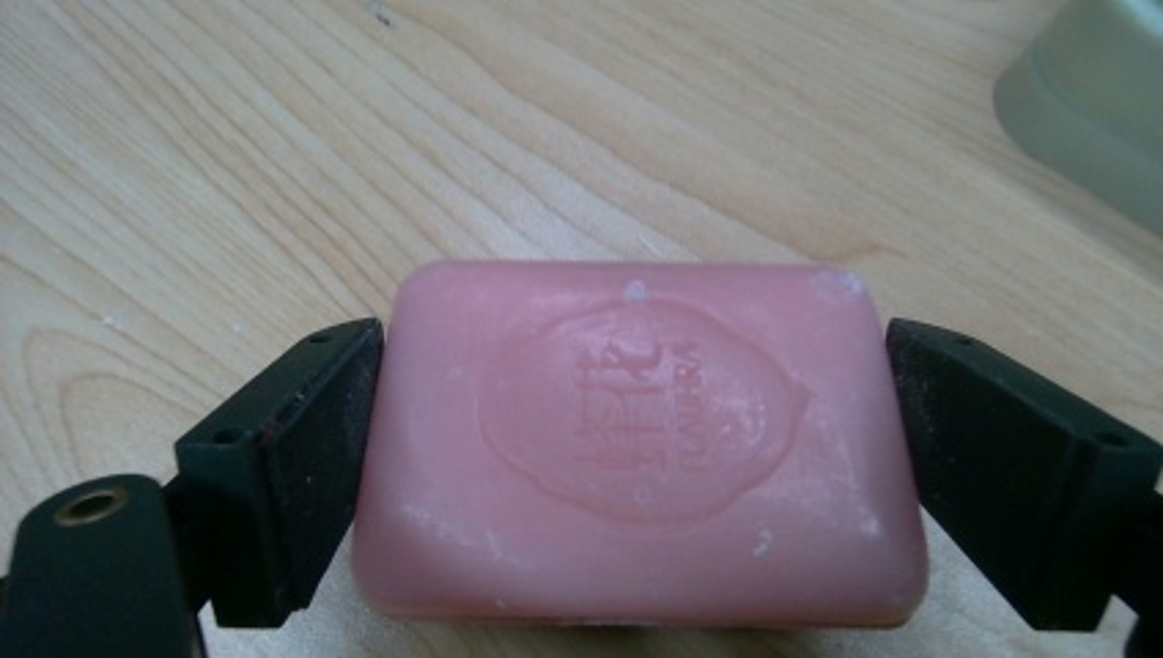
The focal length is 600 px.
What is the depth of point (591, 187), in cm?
13.4
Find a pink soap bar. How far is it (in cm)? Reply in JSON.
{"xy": [637, 442], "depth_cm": 7.4}
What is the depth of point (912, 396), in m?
0.084
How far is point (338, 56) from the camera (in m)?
0.153
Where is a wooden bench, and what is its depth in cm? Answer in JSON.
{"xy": [207, 179], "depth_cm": 13.5}
